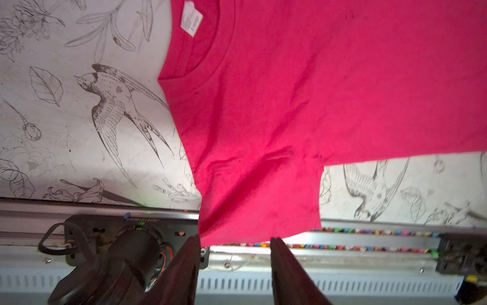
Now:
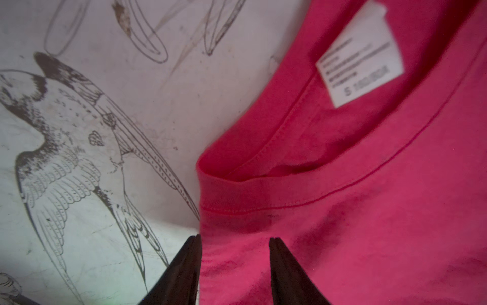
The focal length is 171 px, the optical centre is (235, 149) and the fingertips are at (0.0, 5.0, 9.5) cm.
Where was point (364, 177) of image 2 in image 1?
[222, 58]
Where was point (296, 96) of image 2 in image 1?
[182, 41]
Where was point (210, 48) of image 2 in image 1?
[148, 38]
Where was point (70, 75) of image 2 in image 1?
[104, 67]
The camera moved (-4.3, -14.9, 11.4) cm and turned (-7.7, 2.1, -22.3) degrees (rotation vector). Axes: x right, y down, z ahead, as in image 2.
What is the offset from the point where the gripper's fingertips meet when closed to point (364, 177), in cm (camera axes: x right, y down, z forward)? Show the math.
Same point in image 1: (222, 58)
Lens distortion: small, but non-square pixels can throw off triangulation
Estimated depth: about 8.7 cm
Right of the camera = (x - centre x) * depth / focal length = (364 - 235) * 8.7 / 171 = 6.6 cm
Down from the camera = (y - centre y) * depth / focal length = (177 - 149) * 8.7 / 171 = 1.4 cm
From the fingertips = (right, down, depth) - fingertips = (6.6, 1.4, 8.7) - (0.0, 5.0, 9.5) = (6.6, -3.6, -0.8) cm
Would closing now pinch that exact spot? no
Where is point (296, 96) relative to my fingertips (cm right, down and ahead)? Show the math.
Same point in image 1: (182, 41)
Lens distortion: small, but non-square pixels can throw off triangulation
Estimated depth: about 7.9 cm
Right of the camera: about 2.8 cm
Down from the camera: about -2.3 cm
From the fingertips = (right, down, depth) - fingertips = (2.8, -2.3, 7.9) - (0.0, 5.0, 9.5) = (2.8, -7.3, -1.6) cm
Would closing now pinch that exact spot? no
